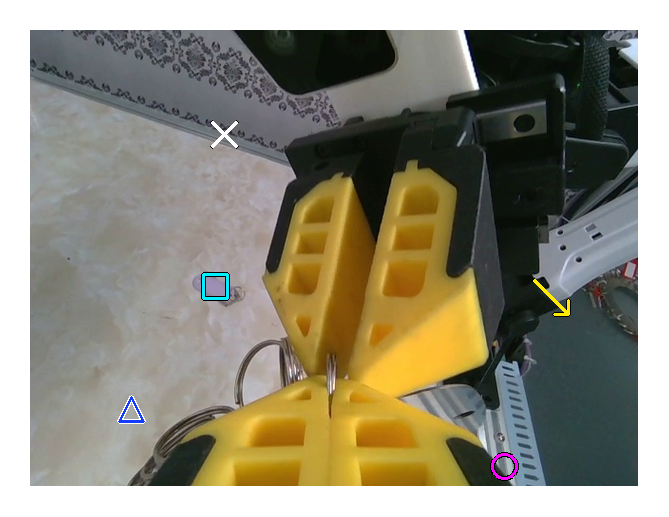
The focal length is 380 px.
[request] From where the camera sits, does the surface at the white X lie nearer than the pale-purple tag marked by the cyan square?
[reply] No.
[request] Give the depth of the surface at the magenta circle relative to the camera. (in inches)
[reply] 16.2 inches.
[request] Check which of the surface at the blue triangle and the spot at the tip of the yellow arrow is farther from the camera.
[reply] The spot at the tip of the yellow arrow.
